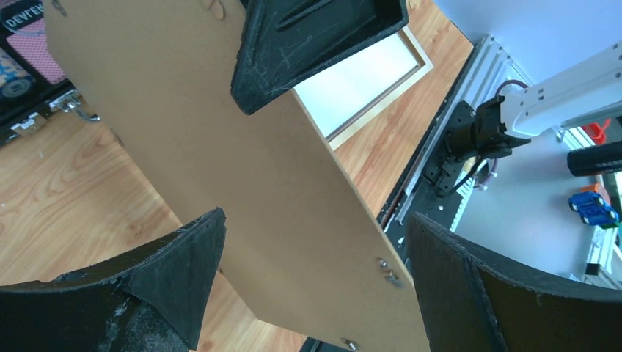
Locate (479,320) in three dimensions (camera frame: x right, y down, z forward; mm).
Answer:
(42, 37, 82)

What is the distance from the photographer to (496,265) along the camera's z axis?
0.274 feet

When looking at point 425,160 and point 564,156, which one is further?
point 564,156

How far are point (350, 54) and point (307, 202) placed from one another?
0.303 ft

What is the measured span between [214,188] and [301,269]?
0.336 feet

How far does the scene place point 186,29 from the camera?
0.538 ft

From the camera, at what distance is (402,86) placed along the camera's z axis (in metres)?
0.573

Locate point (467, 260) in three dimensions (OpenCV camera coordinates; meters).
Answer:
(0.042, 0.023, 0.089)

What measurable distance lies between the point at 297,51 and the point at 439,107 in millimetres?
565

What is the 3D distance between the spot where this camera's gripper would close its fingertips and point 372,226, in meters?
0.040

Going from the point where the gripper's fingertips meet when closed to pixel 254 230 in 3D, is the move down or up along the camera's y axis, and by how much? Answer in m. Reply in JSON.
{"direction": "down", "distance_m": 0.027}

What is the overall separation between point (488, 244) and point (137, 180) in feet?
2.029

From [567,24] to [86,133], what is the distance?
2.851ft

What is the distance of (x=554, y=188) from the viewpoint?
0.726 m

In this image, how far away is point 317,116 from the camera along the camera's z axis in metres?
0.508

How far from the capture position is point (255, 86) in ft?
0.422

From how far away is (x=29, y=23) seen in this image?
0.358m

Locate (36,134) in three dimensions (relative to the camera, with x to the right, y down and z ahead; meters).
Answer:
(-0.327, -0.052, 0.365)

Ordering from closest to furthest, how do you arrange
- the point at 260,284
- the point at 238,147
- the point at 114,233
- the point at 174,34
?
the point at 174,34 < the point at 238,147 < the point at 260,284 < the point at 114,233

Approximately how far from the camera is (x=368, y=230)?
0.576 feet

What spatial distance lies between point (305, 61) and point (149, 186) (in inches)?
13.64

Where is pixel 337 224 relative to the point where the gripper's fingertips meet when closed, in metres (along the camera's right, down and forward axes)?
(0.014, 0.010, 0.042)

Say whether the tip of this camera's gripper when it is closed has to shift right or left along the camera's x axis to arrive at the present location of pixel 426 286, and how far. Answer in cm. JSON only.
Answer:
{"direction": "right", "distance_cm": 4.3}

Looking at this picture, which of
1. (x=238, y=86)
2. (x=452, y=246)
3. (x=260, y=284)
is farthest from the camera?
(x=260, y=284)

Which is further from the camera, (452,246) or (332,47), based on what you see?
(332,47)

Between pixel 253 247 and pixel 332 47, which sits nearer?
pixel 332 47

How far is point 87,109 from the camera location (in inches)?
15.25
